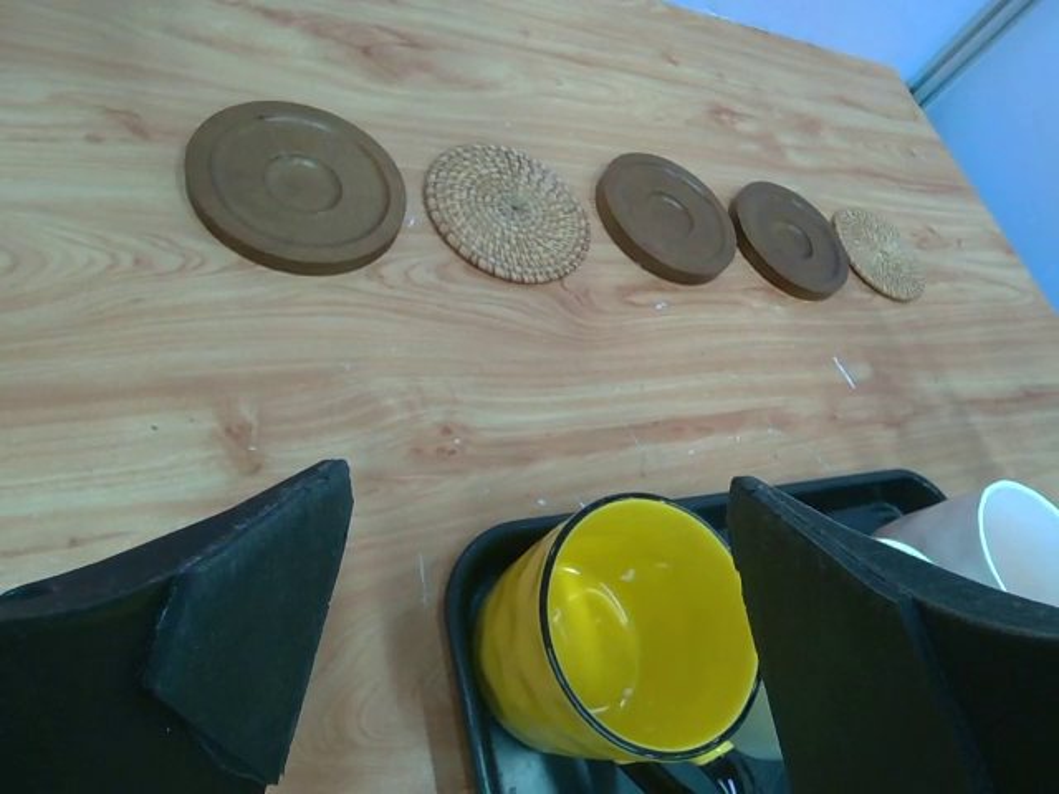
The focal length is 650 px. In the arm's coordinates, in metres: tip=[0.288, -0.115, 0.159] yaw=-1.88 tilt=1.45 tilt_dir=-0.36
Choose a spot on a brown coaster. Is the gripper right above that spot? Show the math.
Brown coaster: at (292, 186)
Going straight down, the gripper lands at: (399, 623)
Error right in the image ≈ -0.089 m
Error up in the image ≈ 0.208 m
Image right, in the arm's axes = (cos(yaw), sin(yaw)) = (cos(-1.88), sin(-1.88)) = (-0.304, -0.953)
Image up, in the arm's axes = (-sin(yaw), cos(yaw)) = (0.953, -0.304)
Move = error right × image right + error up × image up = -0.089 × (-0.304, -0.953) + 0.208 × (0.953, -0.304) = (0.225, 0.022) m
New position = tip + move = (0.288, -0.115) + (0.225, 0.022) = (0.513, -0.093) m
Distance to move = √(0.225² + 0.022²) = 0.226 m
Lined up (within 0.02 m)? 0.226 ≥ 0.02, so no
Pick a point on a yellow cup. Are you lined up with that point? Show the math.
Yellow cup: at (616, 644)
Going straight down, the gripper lands at: (399, 623)
Error right in the image ≈ 0.097 m
Error up in the image ≈ -0.001 m
Image right, in the arm's axes = (cos(yaw), sin(yaw)) = (cos(-1.88), sin(-1.88)) = (-0.304, -0.953)
Image up, in the arm's axes = (-sin(yaw), cos(yaw)) = (0.953, -0.304)
Move = error right × image right + error up × image up = 0.097 × (-0.304, -0.953) + (-0.001) × (0.953, -0.304) = (-0.030, -0.092) m
New position = tip + move = (0.288, -0.115) + (-0.030, -0.092) = (0.258, -0.207) m
Distance to move = √((-0.030)² + (-0.092)²) = 0.097 m
Lined up (within 0.02 m)? 0.097 ≥ 0.02, so no
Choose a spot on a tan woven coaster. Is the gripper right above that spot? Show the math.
Tan woven coaster: at (505, 214)
Going straight down, the gripper lands at: (399, 623)
Error right in the image ≈ 0.028 m
Error up in the image ≈ 0.241 m
Image right, in the arm's axes = (cos(yaw), sin(yaw)) = (cos(-1.88), sin(-1.88)) = (-0.304, -0.953)
Image up, in the arm's axes = (-sin(yaw), cos(yaw)) = (0.953, -0.304)
Move = error right × image right + error up × image up = 0.028 × (-0.304, -0.953) + 0.241 × (0.953, -0.304) = (0.221, -0.100) m
New position = tip + move = (0.288, -0.115) + (0.221, -0.100) = (0.509, -0.215) m
Distance to move = √(0.221² + (-0.100)²) = 0.243 m
Lined up (within 0.02 m)? 0.243 ≥ 0.02, so no
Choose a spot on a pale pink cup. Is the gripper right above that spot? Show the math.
Pale pink cup: at (1020, 550)
Going straight down, the gripper lands at: (399, 623)
Error right in the image ≈ 0.319 m
Error up in the image ≈ 0.060 m
Image right, in the arm's axes = (cos(yaw), sin(yaw)) = (cos(-1.88), sin(-1.88)) = (-0.304, -0.953)
Image up, in the arm's axes = (-sin(yaw), cos(yaw)) = (0.953, -0.304)
Move = error right × image right + error up × image up = 0.319 × (-0.304, -0.953) + 0.060 × (0.953, -0.304) = (-0.040, -0.322) m
New position = tip + move = (0.288, -0.115) + (-0.040, -0.322) = (0.248, -0.437) m
Distance to move = √((-0.040)² + (-0.322)²) = 0.324 m
Lined up (within 0.02 m)? 0.324 ≥ 0.02, so no
